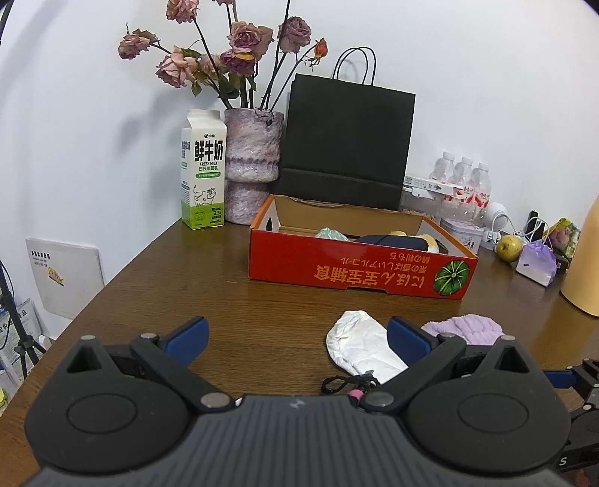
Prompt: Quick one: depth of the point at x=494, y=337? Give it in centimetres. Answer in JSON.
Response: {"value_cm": 20.6}

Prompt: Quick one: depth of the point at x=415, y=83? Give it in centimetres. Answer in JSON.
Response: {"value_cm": 56.1}

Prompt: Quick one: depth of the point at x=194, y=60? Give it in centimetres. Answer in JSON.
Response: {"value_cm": 37.4}

